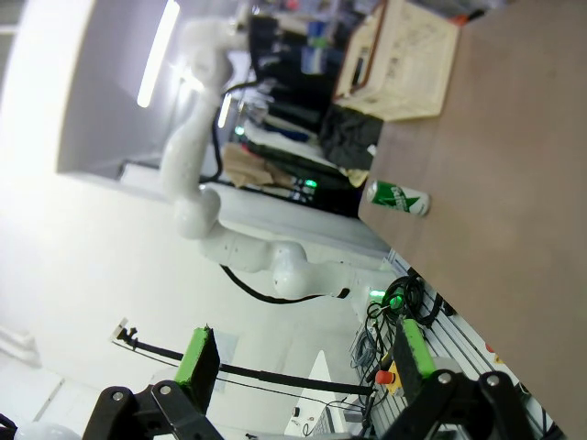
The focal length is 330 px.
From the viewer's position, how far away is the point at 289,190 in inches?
71.21

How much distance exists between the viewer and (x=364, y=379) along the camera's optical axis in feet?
3.144

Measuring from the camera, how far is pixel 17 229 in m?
1.561

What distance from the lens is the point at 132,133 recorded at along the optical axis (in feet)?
6.697

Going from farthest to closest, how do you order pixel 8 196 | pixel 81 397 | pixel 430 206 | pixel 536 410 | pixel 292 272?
pixel 81 397 → pixel 8 196 → pixel 292 272 → pixel 430 206 → pixel 536 410

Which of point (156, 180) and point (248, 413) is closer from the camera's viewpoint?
point (156, 180)

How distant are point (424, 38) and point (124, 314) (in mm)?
1892

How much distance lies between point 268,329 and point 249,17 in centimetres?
147.9

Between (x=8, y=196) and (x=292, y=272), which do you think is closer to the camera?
(x=292, y=272)

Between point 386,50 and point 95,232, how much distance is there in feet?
5.315

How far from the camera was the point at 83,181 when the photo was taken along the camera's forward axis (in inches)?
59.54

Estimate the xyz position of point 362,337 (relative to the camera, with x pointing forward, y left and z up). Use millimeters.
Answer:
(1038, -225, -361)

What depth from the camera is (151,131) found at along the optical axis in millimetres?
2235

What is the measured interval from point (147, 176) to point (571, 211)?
1.721 metres

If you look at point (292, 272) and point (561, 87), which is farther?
point (292, 272)

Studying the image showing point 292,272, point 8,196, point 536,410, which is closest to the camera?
point 536,410

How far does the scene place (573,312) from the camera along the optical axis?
283mm

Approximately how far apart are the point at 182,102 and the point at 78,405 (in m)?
2.436

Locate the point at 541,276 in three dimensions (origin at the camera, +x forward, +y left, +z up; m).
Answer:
(0.350, -0.324, -0.065)

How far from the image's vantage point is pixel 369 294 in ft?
3.033

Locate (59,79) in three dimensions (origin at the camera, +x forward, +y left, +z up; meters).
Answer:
(1.381, 1.276, 0.804)

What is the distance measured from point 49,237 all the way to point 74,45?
109.6 centimetres

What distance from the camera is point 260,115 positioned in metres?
1.580
